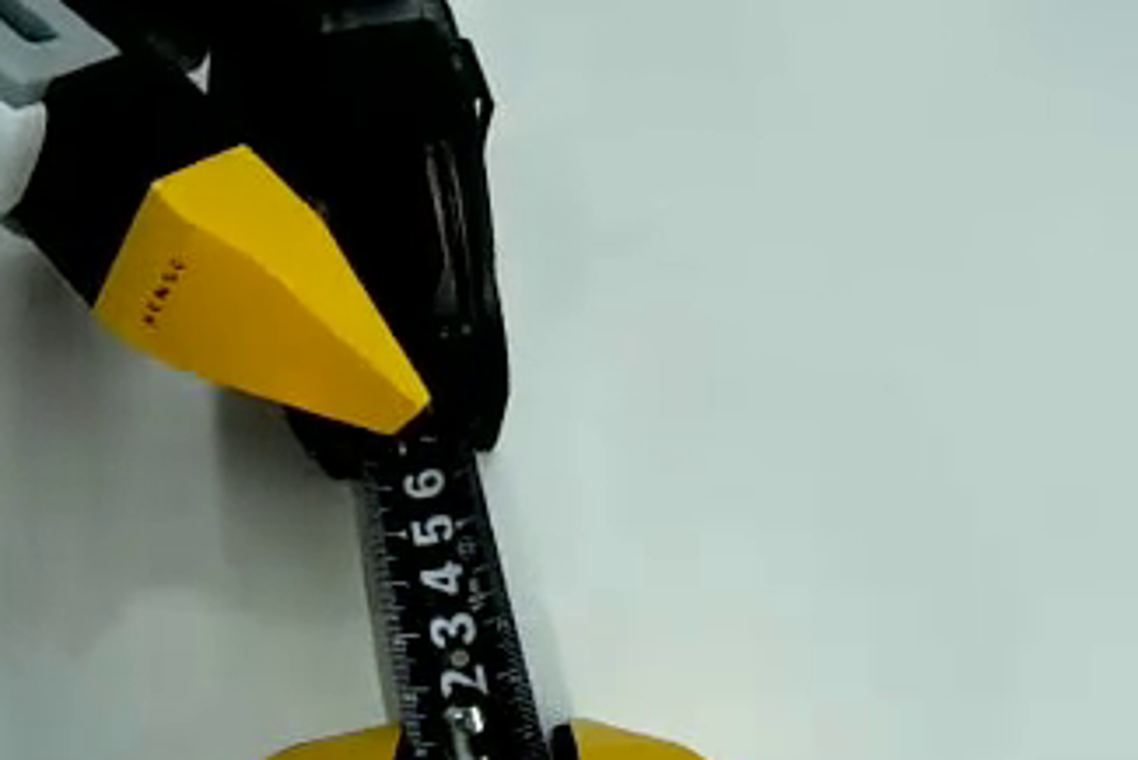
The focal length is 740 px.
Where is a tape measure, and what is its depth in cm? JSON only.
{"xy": [463, 702], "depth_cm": 10.8}
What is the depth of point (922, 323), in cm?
17.5
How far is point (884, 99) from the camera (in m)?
0.227
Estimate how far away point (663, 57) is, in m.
0.238
